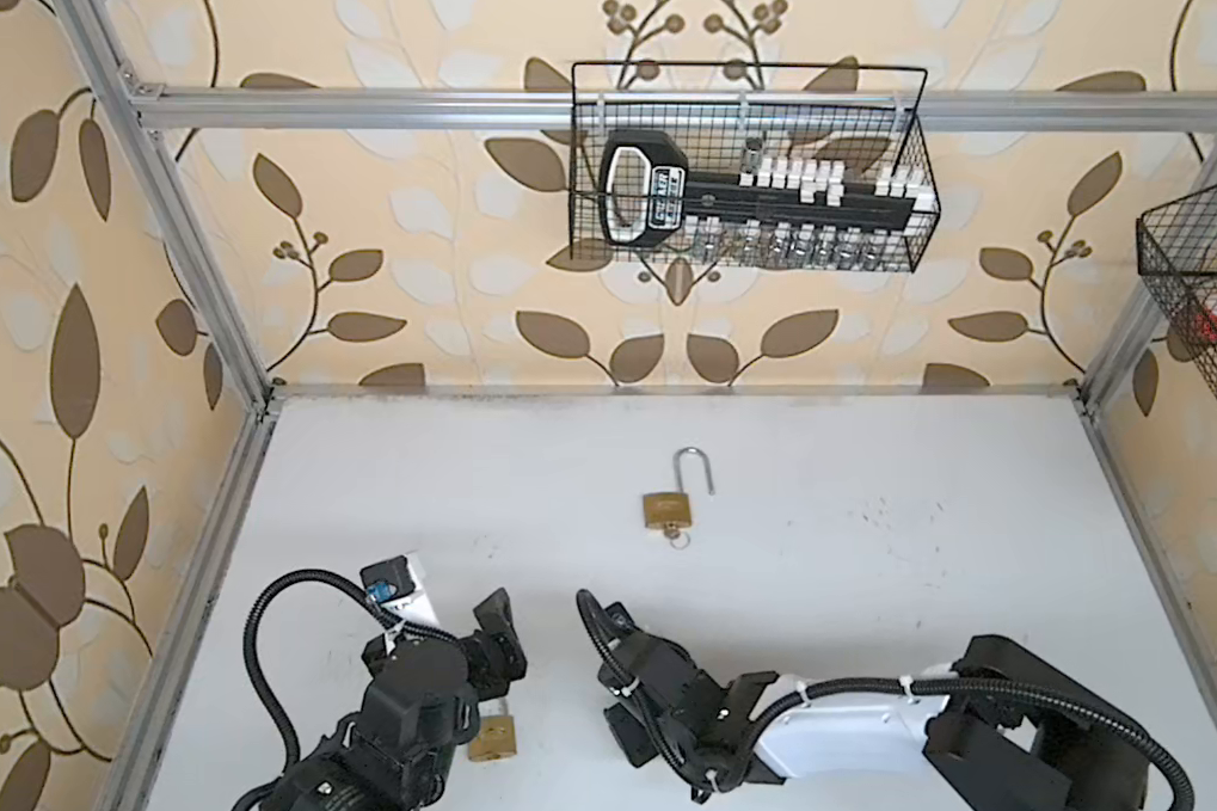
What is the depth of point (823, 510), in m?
1.091
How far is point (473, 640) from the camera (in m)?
0.694
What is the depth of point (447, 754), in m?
0.639
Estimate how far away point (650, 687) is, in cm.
71.0
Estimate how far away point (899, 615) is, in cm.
100.1
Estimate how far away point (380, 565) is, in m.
0.686
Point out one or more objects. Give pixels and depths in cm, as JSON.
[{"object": "large brass padlock", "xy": [662, 507], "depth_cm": 108.4}]
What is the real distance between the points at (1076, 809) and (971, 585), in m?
0.570
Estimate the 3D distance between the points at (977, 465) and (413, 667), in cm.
81.8
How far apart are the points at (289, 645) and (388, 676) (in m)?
0.148
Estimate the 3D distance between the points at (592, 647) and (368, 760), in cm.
19.0
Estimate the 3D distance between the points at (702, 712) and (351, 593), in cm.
29.9
